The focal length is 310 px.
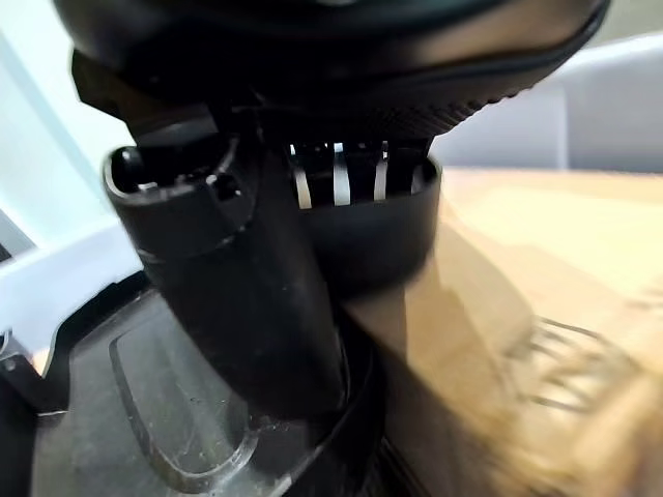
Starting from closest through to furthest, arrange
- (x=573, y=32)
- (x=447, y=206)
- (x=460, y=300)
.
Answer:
(x=573, y=32), (x=460, y=300), (x=447, y=206)

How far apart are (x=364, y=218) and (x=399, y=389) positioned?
1.87 inches

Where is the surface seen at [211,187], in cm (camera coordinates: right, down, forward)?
(-2.0, -1.2, 5.3)

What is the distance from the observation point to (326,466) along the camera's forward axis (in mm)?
76

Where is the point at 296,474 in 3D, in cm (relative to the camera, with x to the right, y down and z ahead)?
(-0.8, 4.9, 7.1)

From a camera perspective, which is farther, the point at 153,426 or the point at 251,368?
the point at 153,426

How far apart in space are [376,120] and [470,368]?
2.47 inches

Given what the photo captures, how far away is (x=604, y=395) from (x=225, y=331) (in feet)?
0.262

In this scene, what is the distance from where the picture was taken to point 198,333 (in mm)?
67

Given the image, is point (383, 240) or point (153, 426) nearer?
point (383, 240)

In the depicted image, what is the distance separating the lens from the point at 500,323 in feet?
0.285

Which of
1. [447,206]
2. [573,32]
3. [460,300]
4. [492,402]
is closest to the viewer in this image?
[573,32]

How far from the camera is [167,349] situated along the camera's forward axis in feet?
0.548

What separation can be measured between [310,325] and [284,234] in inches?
0.86

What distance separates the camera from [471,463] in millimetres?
70

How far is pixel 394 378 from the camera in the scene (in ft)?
0.276

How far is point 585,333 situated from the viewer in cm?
7.9

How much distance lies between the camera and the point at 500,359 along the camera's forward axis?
78mm

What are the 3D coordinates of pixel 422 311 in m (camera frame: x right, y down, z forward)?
(0.027, 0.016, 0.092)

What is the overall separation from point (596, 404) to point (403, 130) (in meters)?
0.069

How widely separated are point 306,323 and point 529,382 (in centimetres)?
5.3

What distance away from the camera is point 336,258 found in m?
0.090
